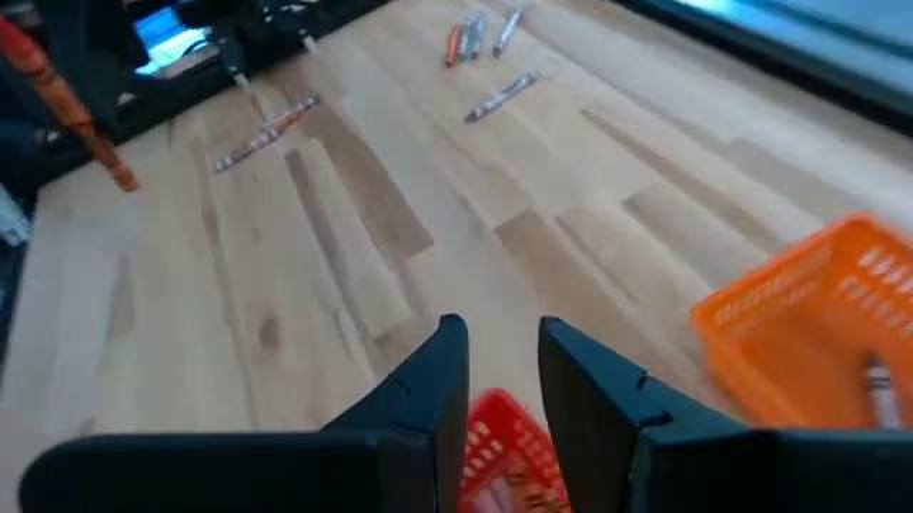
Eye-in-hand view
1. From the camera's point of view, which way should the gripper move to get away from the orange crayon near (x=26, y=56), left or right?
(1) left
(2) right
2
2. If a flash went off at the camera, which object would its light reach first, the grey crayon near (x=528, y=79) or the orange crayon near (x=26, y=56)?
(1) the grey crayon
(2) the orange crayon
2
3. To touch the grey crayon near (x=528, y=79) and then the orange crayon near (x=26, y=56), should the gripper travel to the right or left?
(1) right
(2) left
2
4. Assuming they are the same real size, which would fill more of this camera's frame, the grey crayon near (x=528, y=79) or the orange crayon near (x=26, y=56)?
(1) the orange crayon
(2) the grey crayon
1
